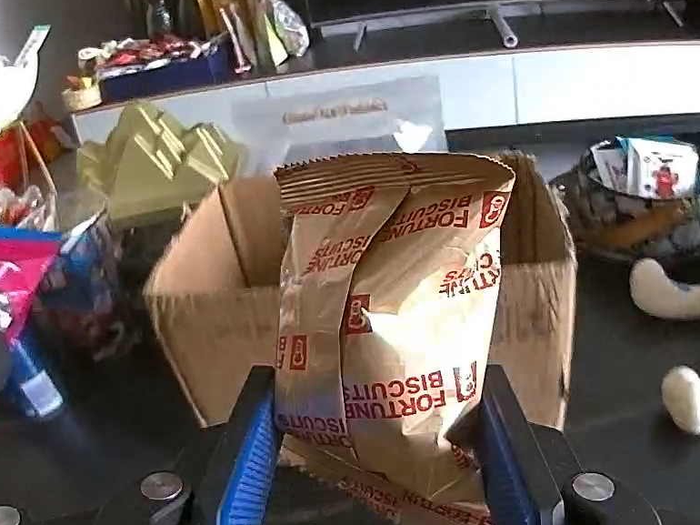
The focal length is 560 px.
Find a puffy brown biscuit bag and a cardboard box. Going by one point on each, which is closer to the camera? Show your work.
Puffy brown biscuit bag: pixel (390, 265), depth ≈ 10.1 cm
Cardboard box: pixel (213, 294), depth ≈ 28.1 cm
Compare the depths: 10.1 < 28.1
Closer to the camera: puffy brown biscuit bag
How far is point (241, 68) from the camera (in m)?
1.493
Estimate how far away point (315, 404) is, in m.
0.100
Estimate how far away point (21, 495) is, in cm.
34.5
